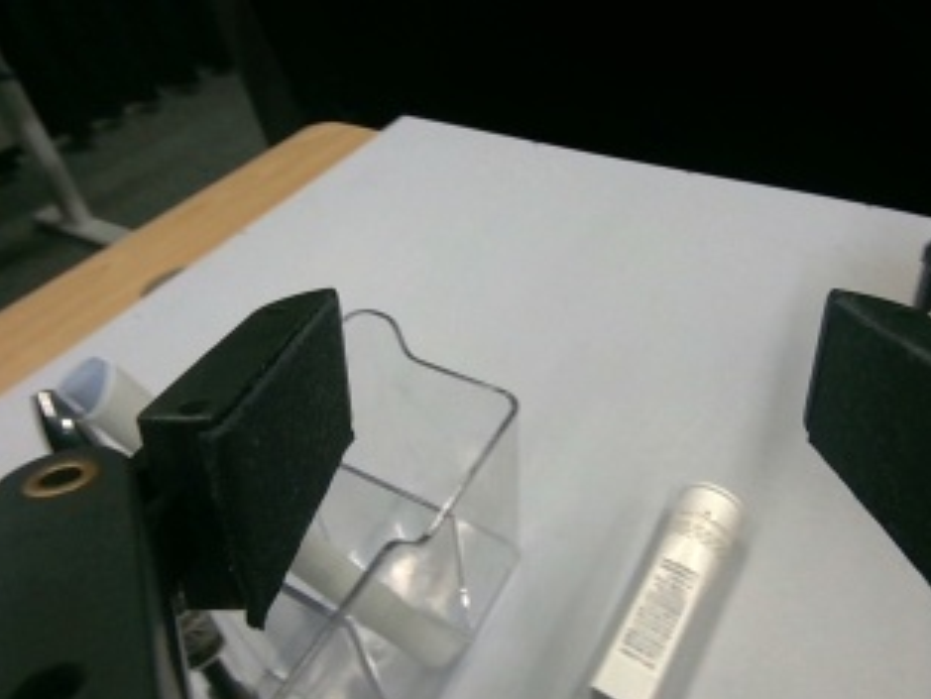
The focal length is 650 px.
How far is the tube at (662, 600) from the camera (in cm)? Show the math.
True size ≈ 2.3 cm
Edges: (633, 586), (695, 616)
Size in pixels = √((695 - 633)² + (616 - 586)²) = 69 px
Distance = focal length × true size / size in pixels = 650 × 2.3 / 69 = 21.7 cm
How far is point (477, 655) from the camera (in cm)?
23.0
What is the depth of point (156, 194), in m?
1.716
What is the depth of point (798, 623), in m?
0.236
